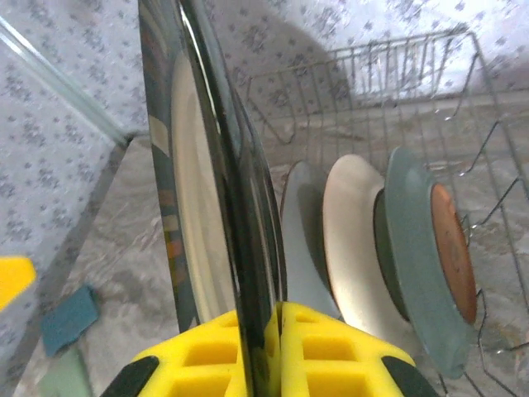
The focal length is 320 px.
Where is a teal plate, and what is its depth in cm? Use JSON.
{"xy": [443, 331], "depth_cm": 24.7}
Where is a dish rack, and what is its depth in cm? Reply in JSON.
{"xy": [377, 97], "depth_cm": 57.4}
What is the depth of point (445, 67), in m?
0.501
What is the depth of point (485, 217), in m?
0.419
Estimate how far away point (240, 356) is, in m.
0.064
